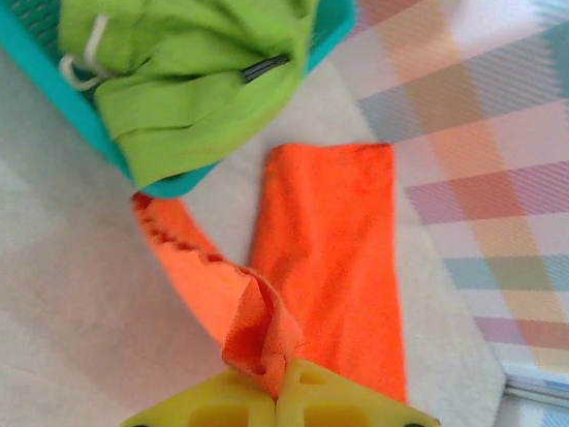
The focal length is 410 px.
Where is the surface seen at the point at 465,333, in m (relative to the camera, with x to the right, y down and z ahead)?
(0.365, 0.242, 0.816)

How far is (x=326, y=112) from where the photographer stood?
0.58m

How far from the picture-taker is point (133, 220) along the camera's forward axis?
0.38 meters

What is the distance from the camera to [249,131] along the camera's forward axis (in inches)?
10.28

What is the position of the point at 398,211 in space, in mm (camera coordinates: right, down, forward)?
(191, -3, 688)

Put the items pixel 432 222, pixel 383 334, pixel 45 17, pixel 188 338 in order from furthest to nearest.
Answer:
1. pixel 432 222
2. pixel 383 334
3. pixel 188 338
4. pixel 45 17

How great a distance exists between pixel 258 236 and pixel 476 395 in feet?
2.15

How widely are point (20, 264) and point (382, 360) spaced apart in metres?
0.48

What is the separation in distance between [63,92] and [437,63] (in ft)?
1.49

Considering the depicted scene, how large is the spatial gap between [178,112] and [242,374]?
0.705 ft

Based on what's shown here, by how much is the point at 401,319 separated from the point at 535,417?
543 mm

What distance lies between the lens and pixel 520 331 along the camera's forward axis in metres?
0.81

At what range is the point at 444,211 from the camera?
0.70m

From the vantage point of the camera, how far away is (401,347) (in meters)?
0.61

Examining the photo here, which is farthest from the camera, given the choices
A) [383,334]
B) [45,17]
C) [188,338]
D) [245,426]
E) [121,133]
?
[383,334]

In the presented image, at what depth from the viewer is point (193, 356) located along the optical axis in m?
0.41

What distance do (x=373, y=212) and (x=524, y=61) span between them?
258 mm

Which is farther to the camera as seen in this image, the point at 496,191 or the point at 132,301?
the point at 496,191

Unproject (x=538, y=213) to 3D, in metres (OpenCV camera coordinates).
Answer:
(0.377, 0.000, 0.608)

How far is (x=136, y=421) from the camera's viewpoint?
0.06 metres

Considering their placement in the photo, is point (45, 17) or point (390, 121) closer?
point (45, 17)

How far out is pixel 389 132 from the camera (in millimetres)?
644
